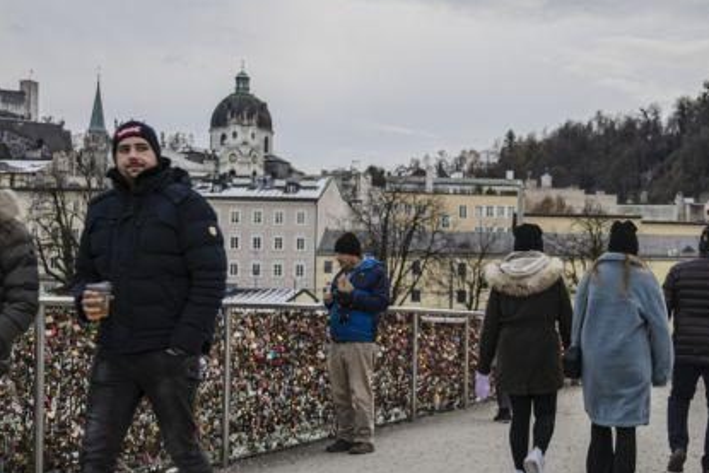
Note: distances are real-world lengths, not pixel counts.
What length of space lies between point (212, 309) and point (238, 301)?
4.92 metres

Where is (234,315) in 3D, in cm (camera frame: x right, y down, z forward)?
(-100, 67, 970)

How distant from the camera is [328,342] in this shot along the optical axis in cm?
1066

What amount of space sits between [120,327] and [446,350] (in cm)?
989

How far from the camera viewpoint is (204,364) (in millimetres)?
9111

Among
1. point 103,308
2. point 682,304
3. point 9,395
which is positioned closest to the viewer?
point 103,308

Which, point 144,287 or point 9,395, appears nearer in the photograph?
point 144,287

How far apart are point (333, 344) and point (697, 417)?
597 centimetres

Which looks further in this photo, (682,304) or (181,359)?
(682,304)

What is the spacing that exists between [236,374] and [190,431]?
13.4 feet

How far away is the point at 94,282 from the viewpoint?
5375mm

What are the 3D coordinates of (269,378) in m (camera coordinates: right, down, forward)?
(-0.74, 1.26, 10.04)

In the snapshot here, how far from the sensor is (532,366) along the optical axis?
26.4 ft

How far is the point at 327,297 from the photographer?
1069cm

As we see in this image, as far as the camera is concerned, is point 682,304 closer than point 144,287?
No

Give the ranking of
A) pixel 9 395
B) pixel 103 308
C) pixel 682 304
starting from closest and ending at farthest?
pixel 103 308
pixel 9 395
pixel 682 304

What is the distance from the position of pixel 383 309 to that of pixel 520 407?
2479 mm

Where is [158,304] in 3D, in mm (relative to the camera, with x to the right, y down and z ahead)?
(-898, 320, 5313)

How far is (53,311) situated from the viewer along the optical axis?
725 centimetres

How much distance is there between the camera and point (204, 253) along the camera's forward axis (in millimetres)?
5354

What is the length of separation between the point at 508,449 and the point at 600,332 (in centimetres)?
327

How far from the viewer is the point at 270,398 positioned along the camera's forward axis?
10082mm

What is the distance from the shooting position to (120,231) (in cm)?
540
